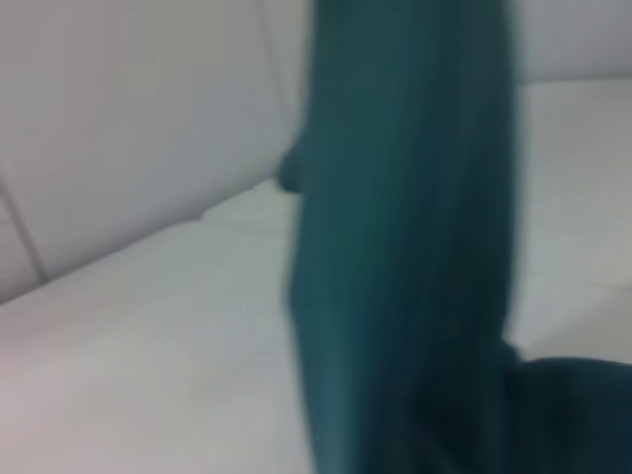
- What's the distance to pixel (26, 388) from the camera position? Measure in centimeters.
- about 43.2 cm
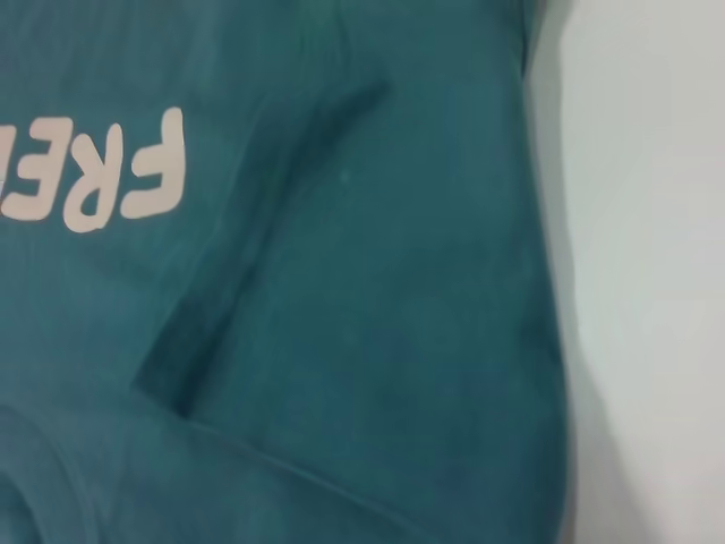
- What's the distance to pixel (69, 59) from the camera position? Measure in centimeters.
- about 35.6 cm
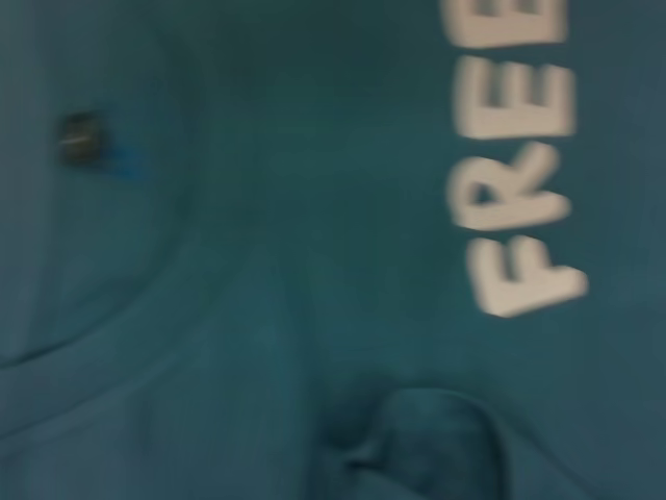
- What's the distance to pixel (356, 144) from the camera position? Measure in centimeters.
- about 25.9 cm
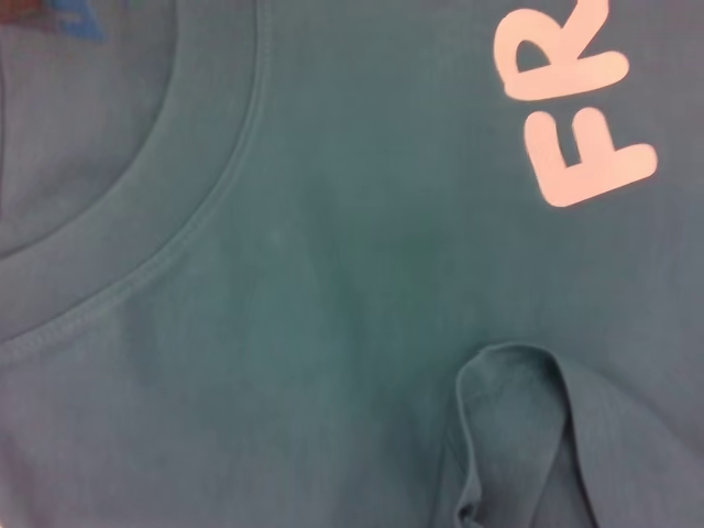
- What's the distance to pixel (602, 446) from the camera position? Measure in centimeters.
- about 24.1 cm
